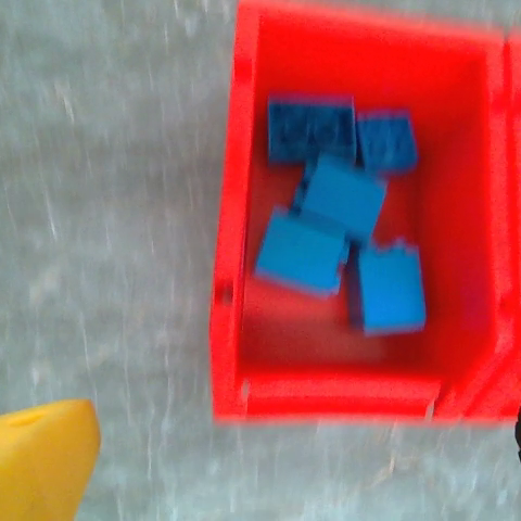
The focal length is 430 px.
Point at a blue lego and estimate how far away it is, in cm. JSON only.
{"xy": [305, 130], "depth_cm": 23.1}
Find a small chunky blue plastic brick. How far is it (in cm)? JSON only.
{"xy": [302, 255], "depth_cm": 20.6}
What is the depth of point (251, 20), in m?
0.17
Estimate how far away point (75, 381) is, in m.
0.21
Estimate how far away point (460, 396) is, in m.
0.19
